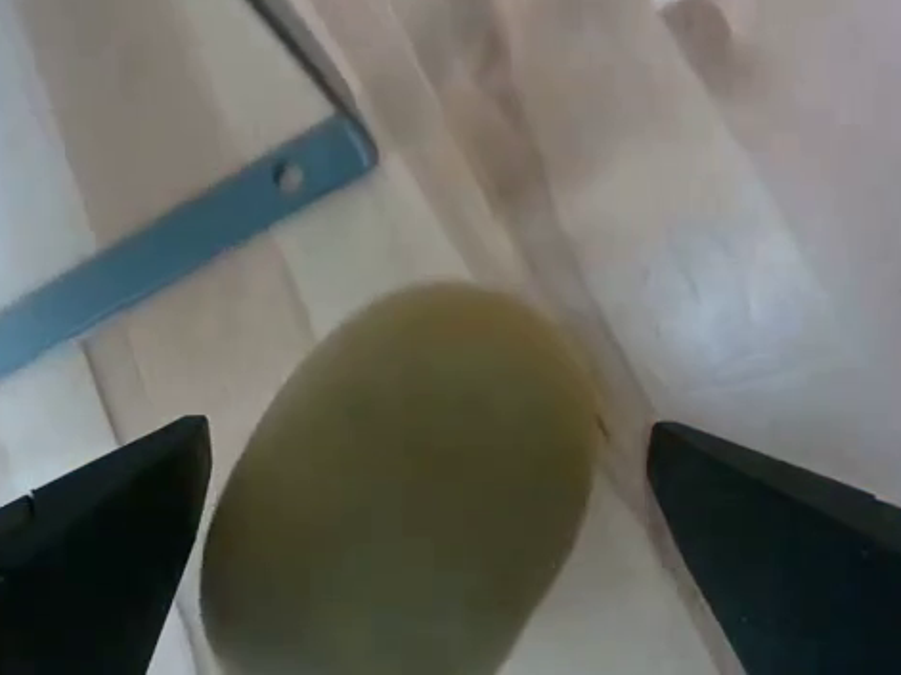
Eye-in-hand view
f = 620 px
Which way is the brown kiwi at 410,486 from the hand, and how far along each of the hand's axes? Move the gripper 0.004 metres to the left, 0.005 metres down and 0.006 metres back.
